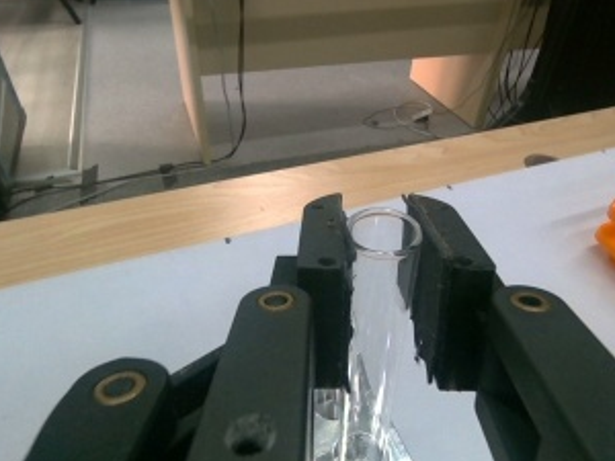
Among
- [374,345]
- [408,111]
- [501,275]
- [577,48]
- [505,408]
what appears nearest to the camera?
[505,408]

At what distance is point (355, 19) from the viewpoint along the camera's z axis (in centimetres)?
148.3

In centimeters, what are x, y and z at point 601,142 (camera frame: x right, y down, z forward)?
(34.6, -10.4, 50.2)

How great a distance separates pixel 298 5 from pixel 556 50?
801 mm

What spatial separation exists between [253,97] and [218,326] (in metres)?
1.93

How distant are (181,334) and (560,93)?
1.48 m

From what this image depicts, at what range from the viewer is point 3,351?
25.7 centimetres

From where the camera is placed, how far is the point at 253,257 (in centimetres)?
32.1

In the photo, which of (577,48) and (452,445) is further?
(577,48)

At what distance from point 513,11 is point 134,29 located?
7.341 ft

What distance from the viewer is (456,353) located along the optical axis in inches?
3.17

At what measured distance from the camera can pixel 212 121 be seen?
5.729ft

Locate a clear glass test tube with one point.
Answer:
(374, 289)

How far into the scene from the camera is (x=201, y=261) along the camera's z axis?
1.038 feet

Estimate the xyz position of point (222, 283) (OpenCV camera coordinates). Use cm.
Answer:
(-5.6, 3.5, 30.0)

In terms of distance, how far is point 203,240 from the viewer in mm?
361

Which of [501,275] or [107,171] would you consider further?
[107,171]

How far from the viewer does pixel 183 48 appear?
58.63 inches
